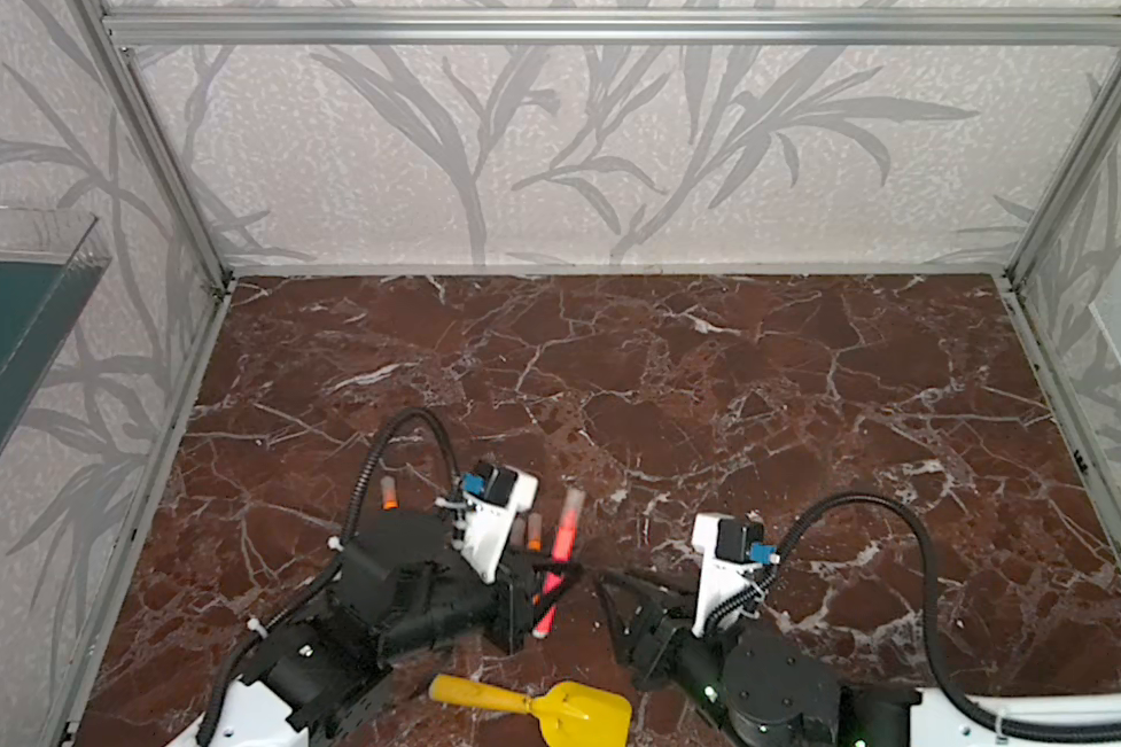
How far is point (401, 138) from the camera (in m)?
1.11
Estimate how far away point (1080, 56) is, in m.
1.02
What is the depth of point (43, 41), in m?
0.89
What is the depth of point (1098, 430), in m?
1.11
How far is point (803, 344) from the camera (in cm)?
115.8
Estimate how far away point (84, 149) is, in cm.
96.5
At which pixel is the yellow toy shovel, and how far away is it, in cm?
(583, 722), 82.4 cm
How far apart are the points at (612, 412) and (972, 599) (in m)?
0.46
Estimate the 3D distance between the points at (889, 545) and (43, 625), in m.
0.93
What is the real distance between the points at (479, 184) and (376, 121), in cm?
15.9
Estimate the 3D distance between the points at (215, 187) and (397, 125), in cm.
28.1
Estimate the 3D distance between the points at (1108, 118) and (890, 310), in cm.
35.0
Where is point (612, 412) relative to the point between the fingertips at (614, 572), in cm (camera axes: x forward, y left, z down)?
35.2, -1.1, -11.0
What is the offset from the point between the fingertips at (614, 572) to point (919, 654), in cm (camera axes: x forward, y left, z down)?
15.1, -32.4, 12.7
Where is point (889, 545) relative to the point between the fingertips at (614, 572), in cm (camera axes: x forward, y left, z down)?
23.4, -32.3, 3.3
